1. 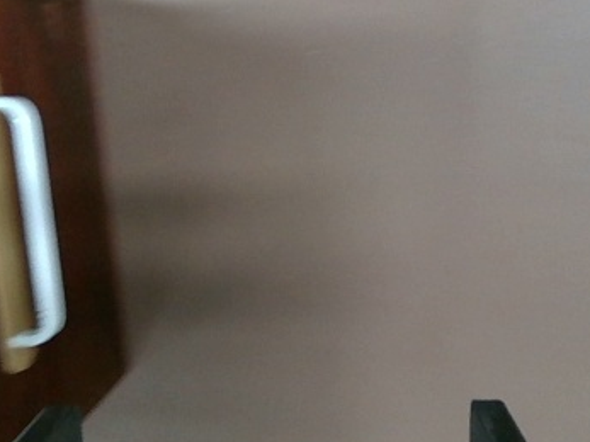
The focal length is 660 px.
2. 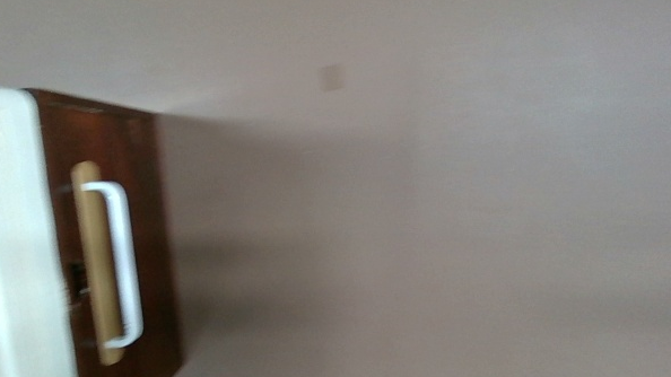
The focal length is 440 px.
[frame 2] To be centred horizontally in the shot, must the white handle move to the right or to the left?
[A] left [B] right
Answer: [B] right
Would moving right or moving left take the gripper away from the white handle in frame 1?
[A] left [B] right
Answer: [B] right
